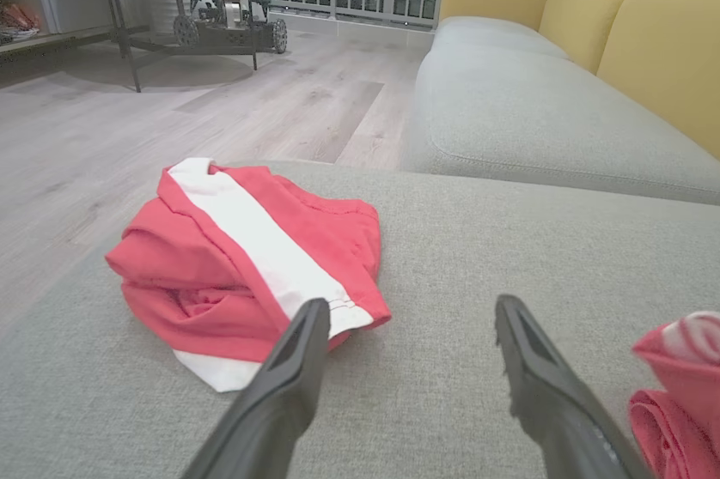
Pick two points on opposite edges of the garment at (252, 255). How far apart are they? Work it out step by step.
Actual span ≈ 17.6 cm
Endpoints: (133, 313), (364, 202)
Span in pixels = √((364 - 133)² + (313 - 202)²) = 256 px
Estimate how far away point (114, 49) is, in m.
2.424
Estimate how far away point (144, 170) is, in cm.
122.8
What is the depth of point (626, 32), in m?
1.284
